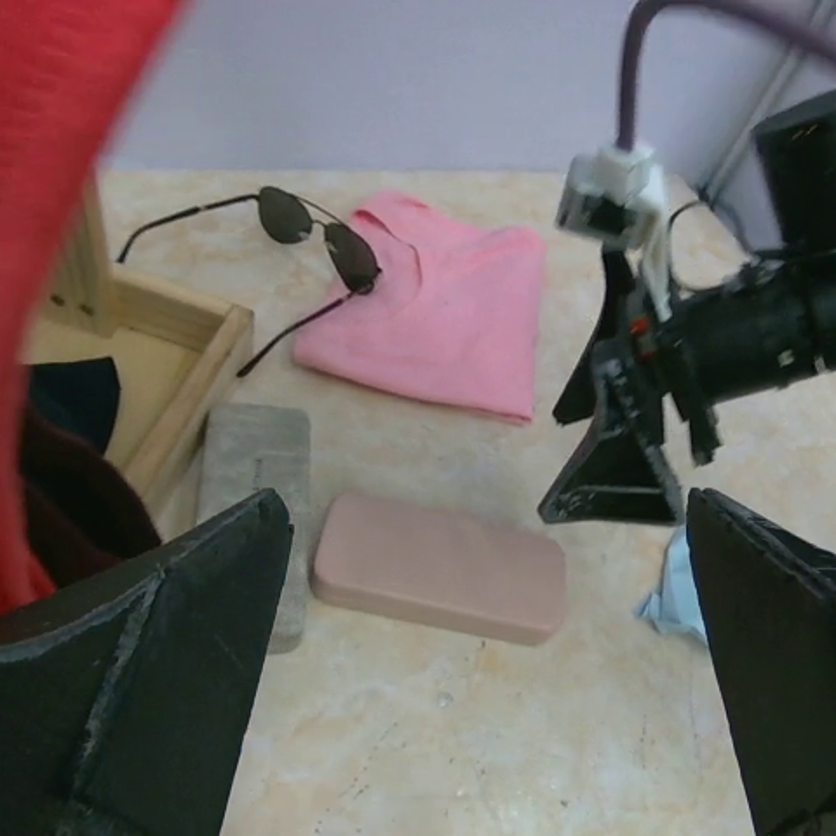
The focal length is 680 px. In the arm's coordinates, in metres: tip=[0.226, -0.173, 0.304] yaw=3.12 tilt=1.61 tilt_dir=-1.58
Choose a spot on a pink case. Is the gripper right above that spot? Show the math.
Pink case: at (403, 561)
Going straight down, the gripper lands at: (331, 811)
Gap right in the picture ≈ 0.020 m
Gap up in the picture ≈ 0.136 m
Picture right, in the arm's axes = (cos(yaw), sin(yaw)) = (cos(3.12), sin(3.12)) = (-1.000, 0.022)
Picture up, in the arm's axes = (-sin(yaw), cos(yaw)) = (-0.022, -1.000)
Move = gap right × picture right + gap up × picture up = 0.020 × (-1.000, 0.022) + 0.136 × (-0.022, -1.000) = (-0.023, -0.136) m
New position = tip + move = (0.226, -0.173) + (-0.023, -0.136) = (0.203, -0.309) m
Length of the move = √((-0.023)² + (-0.136)²) = 0.138 m
Lined up (within 0.02 m)? 0.138 ≥ 0.02, so no
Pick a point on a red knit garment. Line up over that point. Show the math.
Red knit garment: at (25, 79)
Going straight down, the gripper lands at: (331, 811)
Gap right in the picture ≈ -0.073 m
Gap up in the picture ≈ -0.016 m (measured in the arm's xy plane; from this camera angle, the point appears above the landing spot)
Picture right, in the arm's axes = (cos(yaw), sin(yaw)) = (cos(3.12), sin(3.12)) = (-1.000, 0.022)
Picture up, in the arm's axes = (-sin(yaw), cos(yaw)) = (-0.022, -1.000)
Move = gap right × picture right + gap up × picture up = -0.073 × (-1.000, 0.022) + (-0.016) × (-0.022, -1.000) = (0.073, 0.014) m
New position = tip + move = (0.226, -0.173) + (0.073, 0.014) = (0.299, -0.159) m
Length of the move = √(0.073² + 0.014²) = 0.074 m
Already lined up (within 0.02 m)? 0.074 ≥ 0.02, so no
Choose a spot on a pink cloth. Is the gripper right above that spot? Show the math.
Pink cloth: at (443, 331)
Going straight down, the gripper lands at: (331, 811)
Gap right in the picture ≈ 0.032 m
Gap up in the picture ≈ 0.355 m
Picture right, in the arm's axes = (cos(yaw), sin(yaw)) = (cos(3.12), sin(3.12)) = (-1.000, 0.022)
Picture up, in the arm's axes = (-sin(yaw), cos(yaw)) = (-0.022, -1.000)
Move = gap right × picture right + gap up × picture up = 0.032 × (-1.000, 0.022) + 0.355 × (-0.022, -1.000) = (-0.040, -0.354) m
New position = tip + move = (0.226, -0.173) + (-0.040, -0.354) = (0.186, -0.527) m
Length of the move = √((-0.040)² + (-0.354)²) = 0.356 m
Lined up (within 0.02 m)? 0.356 ≥ 0.02, so no
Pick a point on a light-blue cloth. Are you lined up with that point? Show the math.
Light-blue cloth: at (671, 608)
Going straight down, the gripper lands at: (331, 811)
Gap right in the picture ≈ 0.218 m
Gap up in the picture ≈ 0.143 m
Picture right, in the arm's axes = (cos(yaw), sin(yaw)) = (cos(3.12), sin(3.12)) = (-1.000, 0.022)
Picture up, in the arm's axes = (-sin(yaw), cos(yaw)) = (-0.022, -1.000)
Move = gap right × picture right + gap up × picture up = 0.218 × (-1.000, 0.022) + 0.143 × (-0.022, -1.000) = (-0.221, -0.138) m
New position = tip + move = (0.226, -0.173) + (-0.221, -0.138) = (0.005, -0.311) m
Length of the move = √((-0.221)² + (-0.138)²) = 0.261 m
Lined up (within 0.02 m)? 0.261 ≥ 0.02, so no
